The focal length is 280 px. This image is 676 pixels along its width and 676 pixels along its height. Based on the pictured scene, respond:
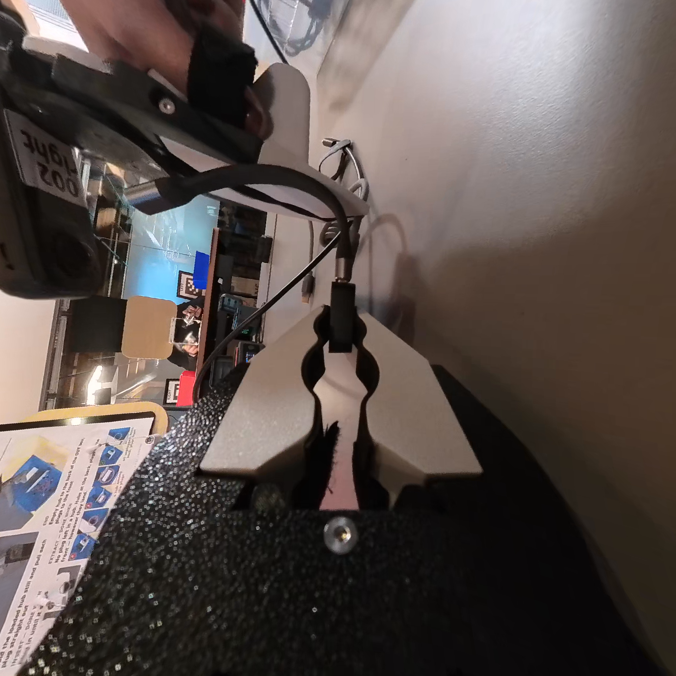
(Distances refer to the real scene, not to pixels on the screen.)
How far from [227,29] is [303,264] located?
0.230 metres

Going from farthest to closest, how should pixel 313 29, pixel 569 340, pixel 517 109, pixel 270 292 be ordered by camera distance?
pixel 270 292 → pixel 313 29 → pixel 517 109 → pixel 569 340

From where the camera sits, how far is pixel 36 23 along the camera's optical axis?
300.8 cm

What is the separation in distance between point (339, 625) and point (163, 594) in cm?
2.7

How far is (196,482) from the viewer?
0.201ft

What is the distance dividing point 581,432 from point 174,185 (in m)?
0.176

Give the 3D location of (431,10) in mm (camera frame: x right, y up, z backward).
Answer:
(54, 189, -164)

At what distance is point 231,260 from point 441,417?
6.250ft

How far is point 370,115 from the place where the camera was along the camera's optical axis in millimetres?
226

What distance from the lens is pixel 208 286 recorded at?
1677mm

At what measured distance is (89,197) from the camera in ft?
10.857

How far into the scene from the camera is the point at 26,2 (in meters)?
2.822

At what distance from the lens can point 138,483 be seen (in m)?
0.061

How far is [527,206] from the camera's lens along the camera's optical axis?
0.319ft

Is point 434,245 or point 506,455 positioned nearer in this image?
point 506,455

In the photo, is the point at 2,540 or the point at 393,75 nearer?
the point at 393,75

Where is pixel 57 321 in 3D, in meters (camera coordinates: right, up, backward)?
(-3.104, 0.185, -3.143)

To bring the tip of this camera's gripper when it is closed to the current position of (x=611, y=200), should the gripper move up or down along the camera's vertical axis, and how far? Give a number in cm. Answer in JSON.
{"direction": "up", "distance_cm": 2.2}

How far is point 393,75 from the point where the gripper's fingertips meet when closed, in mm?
179

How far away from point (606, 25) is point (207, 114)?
5.39 inches

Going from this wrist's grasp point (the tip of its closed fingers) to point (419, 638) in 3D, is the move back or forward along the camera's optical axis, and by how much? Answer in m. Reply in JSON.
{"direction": "back", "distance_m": 0.113}

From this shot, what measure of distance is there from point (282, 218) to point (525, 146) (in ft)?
1.615

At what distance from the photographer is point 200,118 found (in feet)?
0.382

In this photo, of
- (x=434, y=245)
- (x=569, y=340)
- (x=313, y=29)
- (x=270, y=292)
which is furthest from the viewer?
(x=270, y=292)

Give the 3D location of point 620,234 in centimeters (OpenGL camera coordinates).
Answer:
(7.3, 2.7, -7.3)

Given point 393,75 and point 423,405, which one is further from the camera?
point 393,75

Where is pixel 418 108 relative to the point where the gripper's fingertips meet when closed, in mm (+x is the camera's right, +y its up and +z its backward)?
(47, 118, -13)
